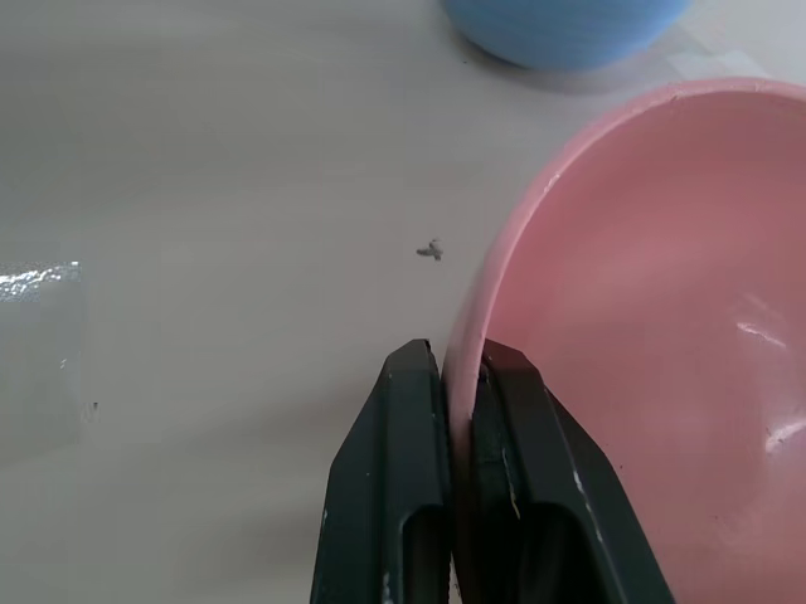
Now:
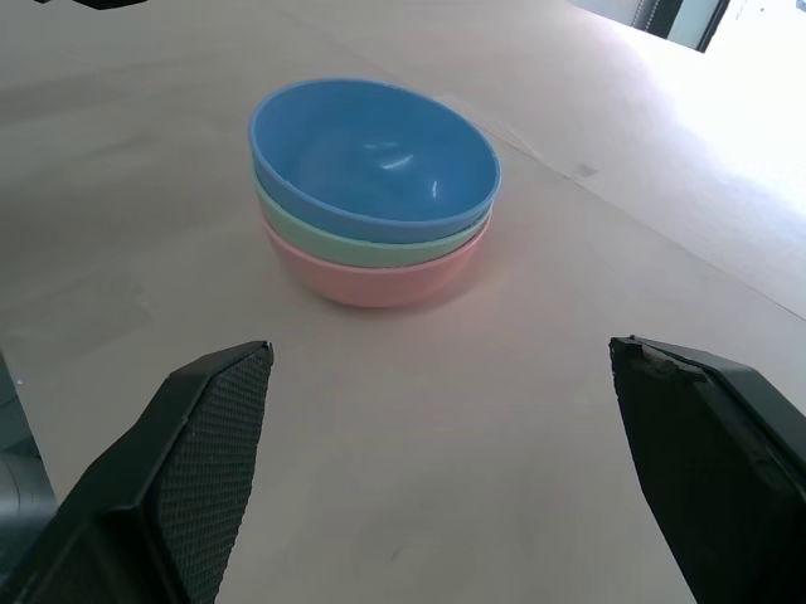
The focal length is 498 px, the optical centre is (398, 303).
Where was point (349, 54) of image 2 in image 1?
out of view
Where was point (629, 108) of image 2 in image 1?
out of view
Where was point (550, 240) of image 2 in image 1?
out of view
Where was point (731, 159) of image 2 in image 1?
out of view
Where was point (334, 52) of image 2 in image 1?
out of view
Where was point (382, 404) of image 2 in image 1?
out of view
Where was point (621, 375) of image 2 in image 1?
on the gripper
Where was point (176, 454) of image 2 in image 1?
on the gripper
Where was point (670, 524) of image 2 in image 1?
on the gripper
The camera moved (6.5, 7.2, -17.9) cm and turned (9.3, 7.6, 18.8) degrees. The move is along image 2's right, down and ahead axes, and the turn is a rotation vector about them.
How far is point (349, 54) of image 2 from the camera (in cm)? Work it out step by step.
In image 1: out of view, so can't triangulate
Estimated depth ≈ 51.6 cm
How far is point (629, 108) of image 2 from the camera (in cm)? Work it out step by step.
In image 1: out of view, so can't triangulate
Estimated depth ≈ 49.7 cm
